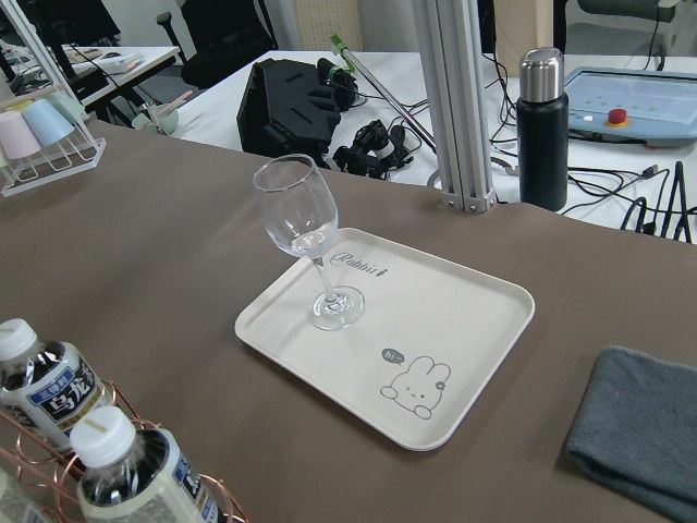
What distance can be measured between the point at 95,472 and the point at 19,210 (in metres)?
0.987

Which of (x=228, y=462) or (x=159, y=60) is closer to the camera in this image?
(x=228, y=462)

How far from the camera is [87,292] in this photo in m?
0.770

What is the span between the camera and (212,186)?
3.031 ft

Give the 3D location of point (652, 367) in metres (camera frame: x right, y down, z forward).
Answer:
(0.270, 0.096, 0.448)

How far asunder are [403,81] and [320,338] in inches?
37.02

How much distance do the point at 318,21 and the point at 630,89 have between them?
7.053ft

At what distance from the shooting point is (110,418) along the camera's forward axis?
279 millimetres

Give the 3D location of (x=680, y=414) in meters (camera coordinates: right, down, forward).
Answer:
(0.272, 0.128, 0.413)

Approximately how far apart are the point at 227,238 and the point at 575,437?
562 mm

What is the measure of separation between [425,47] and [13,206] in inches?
38.34

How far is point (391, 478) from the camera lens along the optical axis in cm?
44.3

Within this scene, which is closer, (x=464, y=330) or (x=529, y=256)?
(x=464, y=330)

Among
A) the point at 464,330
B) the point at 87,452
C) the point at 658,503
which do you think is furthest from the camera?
the point at 464,330

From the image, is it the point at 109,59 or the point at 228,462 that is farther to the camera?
the point at 109,59

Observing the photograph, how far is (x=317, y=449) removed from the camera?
48.1 centimetres

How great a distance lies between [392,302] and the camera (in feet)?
1.955

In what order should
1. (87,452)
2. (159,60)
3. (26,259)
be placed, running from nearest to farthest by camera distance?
1. (87,452)
2. (26,259)
3. (159,60)

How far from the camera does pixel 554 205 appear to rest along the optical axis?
0.785m

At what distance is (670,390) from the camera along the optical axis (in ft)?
1.411

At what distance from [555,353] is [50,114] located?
109.4 centimetres

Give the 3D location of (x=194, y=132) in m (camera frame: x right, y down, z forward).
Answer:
(-0.432, -0.355, 1.400)

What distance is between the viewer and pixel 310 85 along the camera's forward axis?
1074 millimetres
